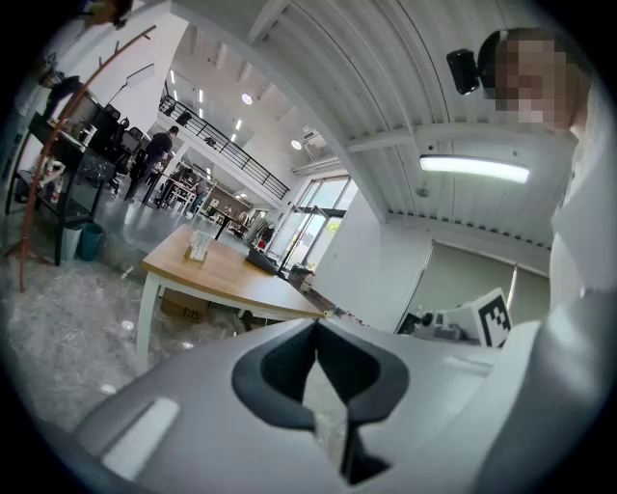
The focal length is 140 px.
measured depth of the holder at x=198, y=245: 610 millimetres
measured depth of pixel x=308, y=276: 4021 millimetres
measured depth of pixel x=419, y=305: 2307 millimetres
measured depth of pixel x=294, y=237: 5808 millimetres
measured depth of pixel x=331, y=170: 5645 millimetres
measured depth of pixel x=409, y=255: 2643 millimetres
